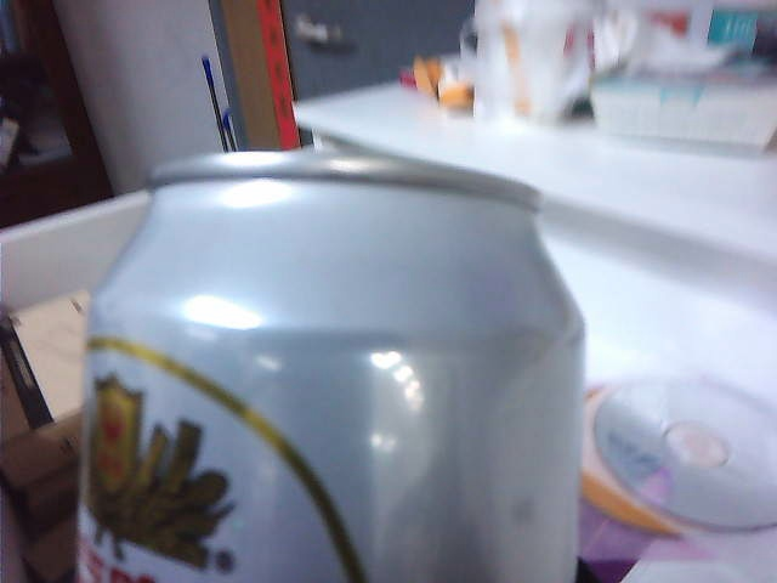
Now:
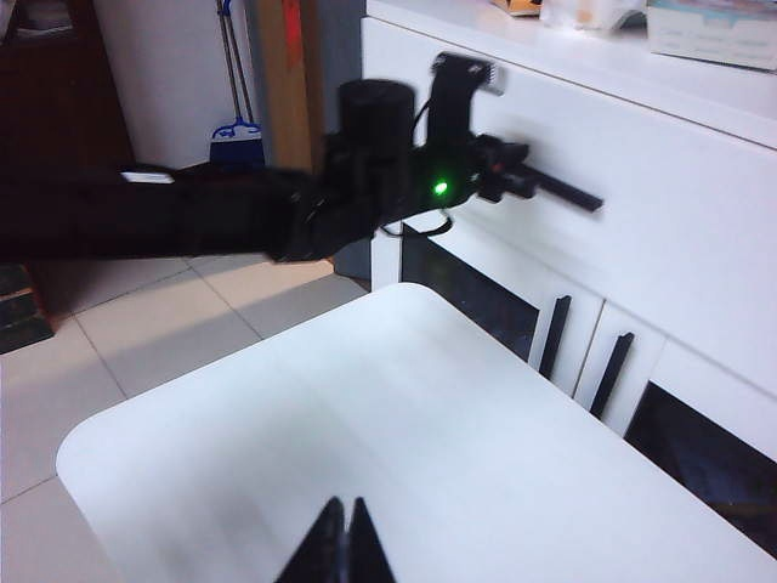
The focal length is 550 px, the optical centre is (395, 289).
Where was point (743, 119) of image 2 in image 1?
[721, 222]
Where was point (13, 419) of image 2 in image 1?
out of view
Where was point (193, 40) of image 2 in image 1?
[195, 154]
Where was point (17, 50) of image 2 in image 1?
[16, 176]
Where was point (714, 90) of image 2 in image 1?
[680, 184]
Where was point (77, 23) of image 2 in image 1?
[75, 145]
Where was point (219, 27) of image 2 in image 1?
[220, 140]
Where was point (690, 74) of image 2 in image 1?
[650, 164]
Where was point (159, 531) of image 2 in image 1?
out of view
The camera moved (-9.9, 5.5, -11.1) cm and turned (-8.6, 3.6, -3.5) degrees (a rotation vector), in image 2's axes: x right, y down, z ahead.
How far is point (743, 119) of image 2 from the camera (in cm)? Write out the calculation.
In image 1: (721, 222)
Lens distortion: small
With the camera's turn undone = (721, 222) rotated by (8.6, -3.6, 3.5) degrees = (690, 159)
Parallax in x = 690 - 743 = -53 px
Pixels from centre = 690 - 395 = 295 px
Depth = (focal length * move right - pixels from centre * move ahead) / parallax = (550 * (-9.9) - 295 * (-11.1)) / (-53) = (-5445 - (-3274.5)) / (-53) = -2170.5 / (-53) = 41.0 cm
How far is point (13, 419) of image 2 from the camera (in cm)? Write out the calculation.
In image 1: out of view, so can't triangulate
Depth: about 144.1 cm
